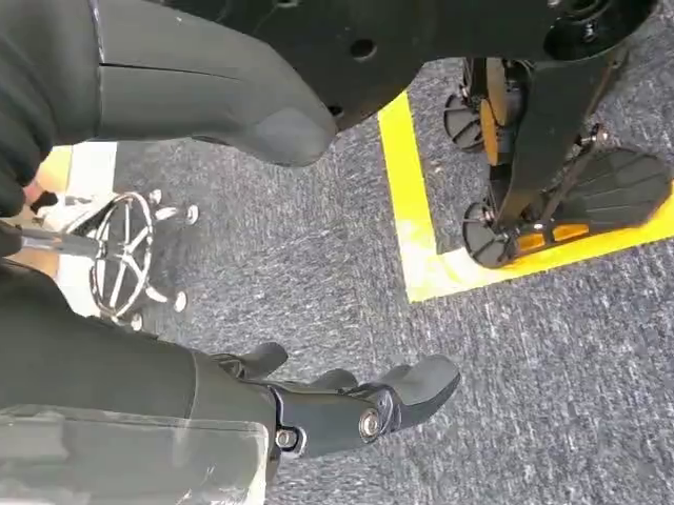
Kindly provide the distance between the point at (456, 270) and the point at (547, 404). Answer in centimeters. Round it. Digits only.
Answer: 24
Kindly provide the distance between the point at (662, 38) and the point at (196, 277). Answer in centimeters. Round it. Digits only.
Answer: 103
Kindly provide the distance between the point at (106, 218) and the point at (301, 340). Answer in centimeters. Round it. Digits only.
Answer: 87
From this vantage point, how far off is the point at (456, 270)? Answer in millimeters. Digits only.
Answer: 744
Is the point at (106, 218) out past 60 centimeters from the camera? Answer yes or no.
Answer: yes
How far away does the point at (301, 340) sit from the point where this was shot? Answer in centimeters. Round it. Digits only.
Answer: 91
